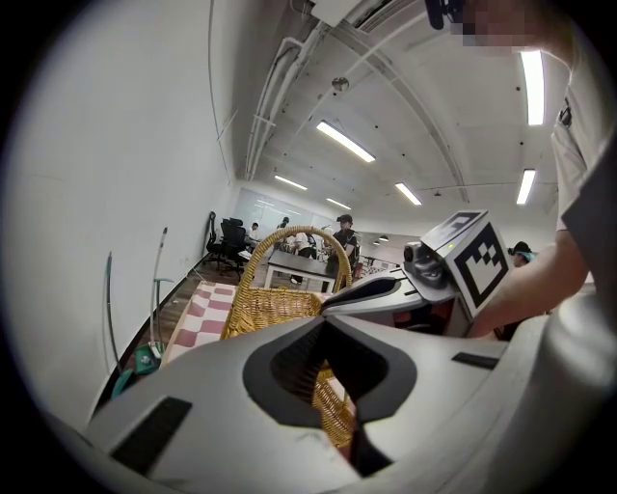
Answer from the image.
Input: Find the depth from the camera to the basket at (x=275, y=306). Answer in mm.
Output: 247
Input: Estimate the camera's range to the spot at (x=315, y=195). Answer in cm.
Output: 561
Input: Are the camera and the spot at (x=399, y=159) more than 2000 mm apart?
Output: Yes
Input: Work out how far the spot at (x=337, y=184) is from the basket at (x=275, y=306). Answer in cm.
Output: 614
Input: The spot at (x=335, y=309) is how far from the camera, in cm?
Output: 14
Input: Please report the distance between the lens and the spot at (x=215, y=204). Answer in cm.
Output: 265
